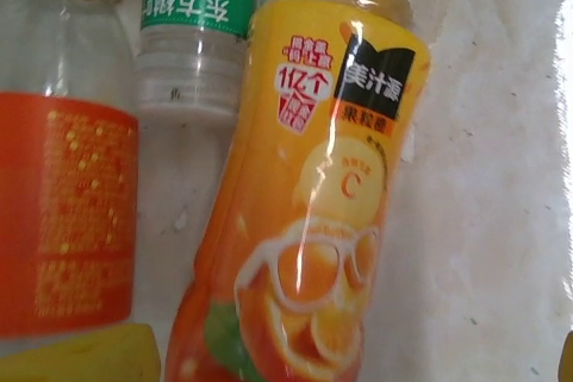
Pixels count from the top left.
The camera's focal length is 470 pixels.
Prompt: Which way along the image's horizontal axis does the red label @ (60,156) need to go to meet the orange-labelled juice bottle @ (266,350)? Reply with left or right.
Response: right

Prompt: quick one: in the image, would the orange-labelled juice bottle go down or up to get to the red label?
Response: up

